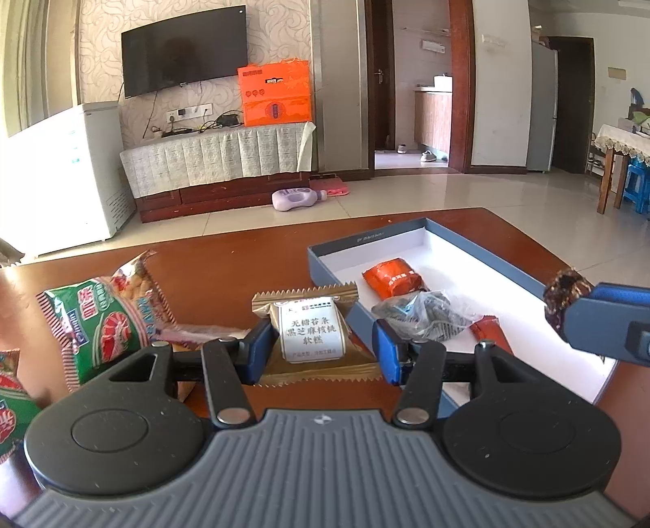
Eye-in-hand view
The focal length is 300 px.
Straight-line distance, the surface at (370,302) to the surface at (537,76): 3.4 m.
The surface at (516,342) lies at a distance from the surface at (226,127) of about 1.9 m.
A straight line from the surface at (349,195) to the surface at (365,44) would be 1.1 m long.
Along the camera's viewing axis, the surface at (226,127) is 1.7 m out.
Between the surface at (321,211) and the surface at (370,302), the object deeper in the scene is the surface at (321,211).
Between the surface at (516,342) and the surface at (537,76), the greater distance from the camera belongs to the surface at (537,76).
